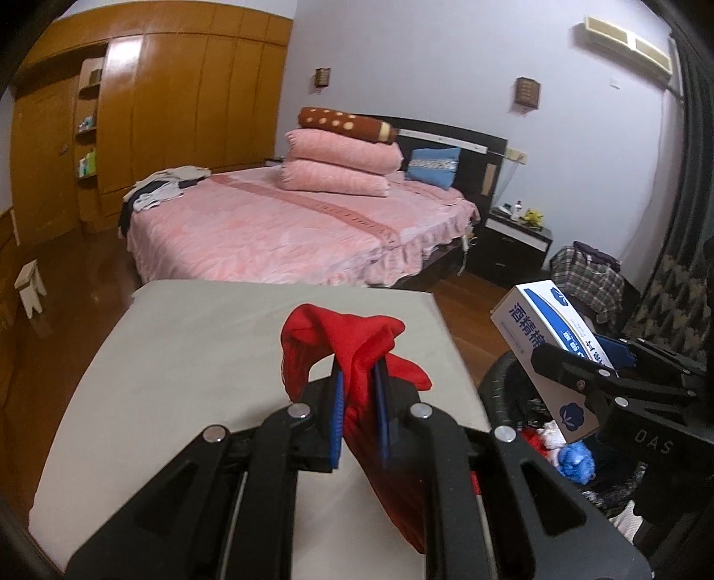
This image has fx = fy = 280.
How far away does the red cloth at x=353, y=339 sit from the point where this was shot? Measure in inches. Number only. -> 4.3
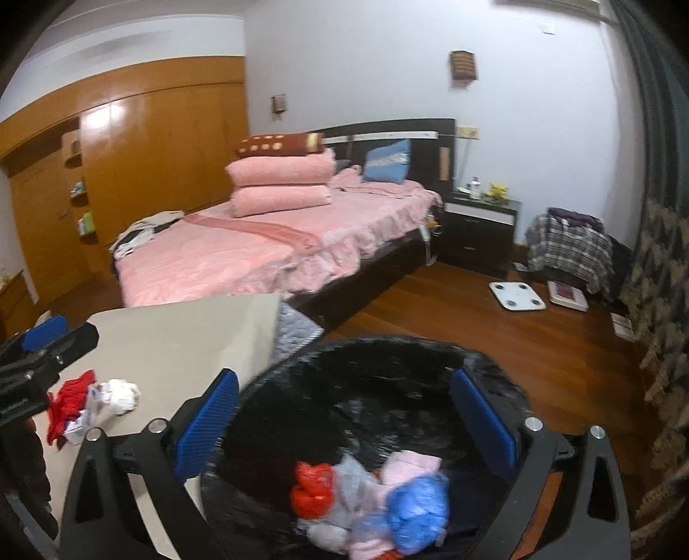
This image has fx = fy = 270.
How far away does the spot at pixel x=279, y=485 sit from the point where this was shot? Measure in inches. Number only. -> 10.2
